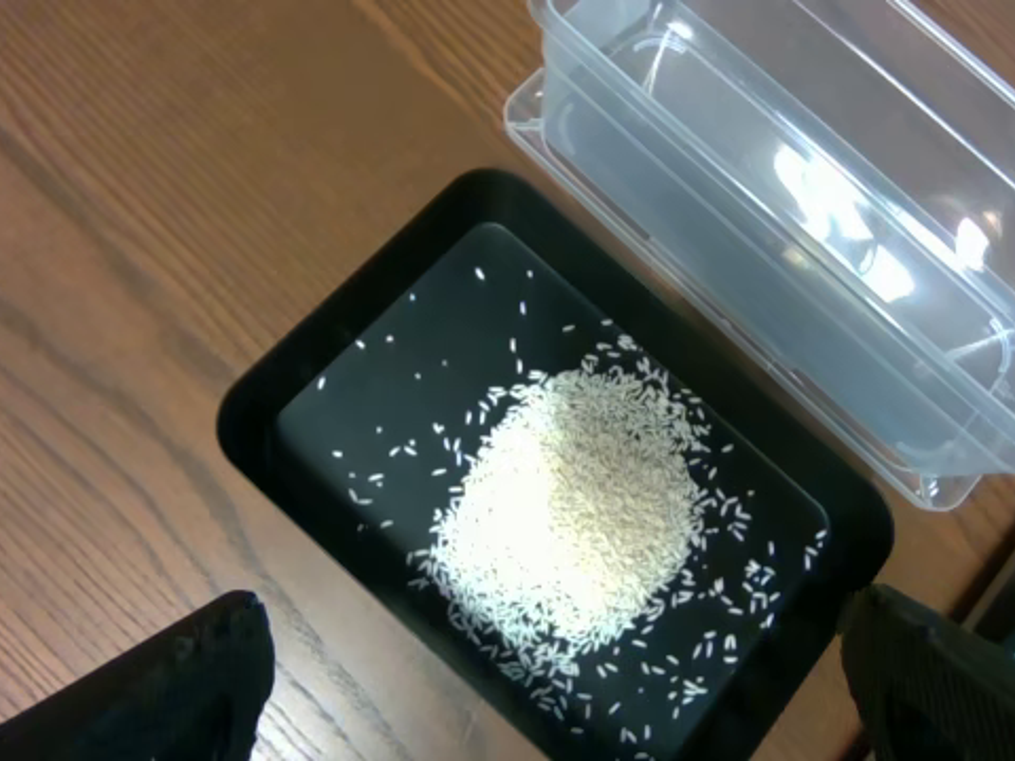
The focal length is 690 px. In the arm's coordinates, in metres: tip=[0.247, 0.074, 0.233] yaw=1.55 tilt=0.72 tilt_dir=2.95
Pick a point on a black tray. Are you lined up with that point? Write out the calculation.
Black tray: pixel (417, 297)
Spot straight below the gripper: (475, 576)
Offset right in the picture ≈ -0.034 m
Offset up in the picture ≈ 0.138 m
Picture right, in the arm's axes = (cos(yaw), sin(yaw)) = (cos(1.55), sin(1.55)) = (0.021, 1.000)
Picture up, in the arm's axes = (-sin(yaw), cos(yaw)) = (-1.000, 0.021)
Move = offset right × picture right + offset up × picture up = -0.034 × (0.021, 1.000) + 0.138 × (-1.000, 0.021) = (-0.139, -0.031) m
New position = tip + move = (0.247, 0.074) + (-0.139, -0.031) = (0.108, 0.043) m
Length of the move = √((-0.139)² + (-0.031)²) = 0.142 m
Lined up (within 0.02 m)? 0.142 ≥ 0.02, so no
